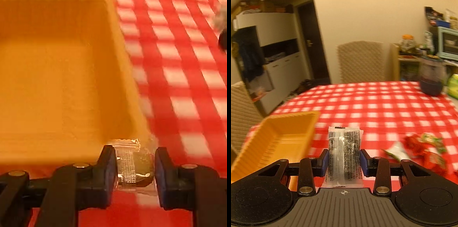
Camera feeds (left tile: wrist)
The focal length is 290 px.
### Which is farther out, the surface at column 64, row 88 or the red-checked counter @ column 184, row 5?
red-checked counter @ column 184, row 5

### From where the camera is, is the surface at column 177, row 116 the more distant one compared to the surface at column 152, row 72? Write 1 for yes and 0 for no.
0

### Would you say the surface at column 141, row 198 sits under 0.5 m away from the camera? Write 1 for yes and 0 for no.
1

